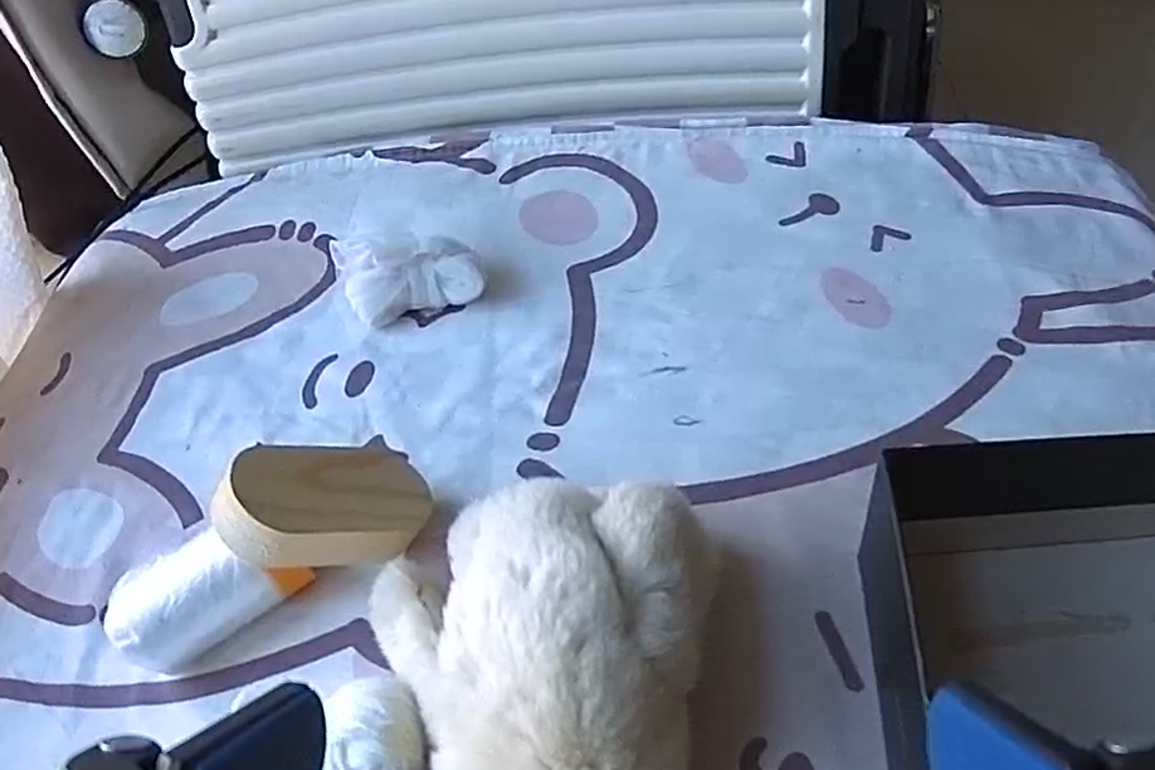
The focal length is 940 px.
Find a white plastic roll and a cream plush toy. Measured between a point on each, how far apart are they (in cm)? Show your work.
White plastic roll: at (178, 605), depth ≈ 34.4 cm
Cream plush toy: at (555, 662), depth ≈ 27.1 cm
Difference across the image ≈ 16.1 cm
Depth difference = 34.4 - 27.1 = 7.3 cm
Distance = sqrt(difference across the image^2 + depth difference^2) = sqrt(16.1^2 + 7.3^2) = 17.7 cm
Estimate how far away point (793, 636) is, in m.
0.349
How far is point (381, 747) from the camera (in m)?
0.286
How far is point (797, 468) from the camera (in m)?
0.399
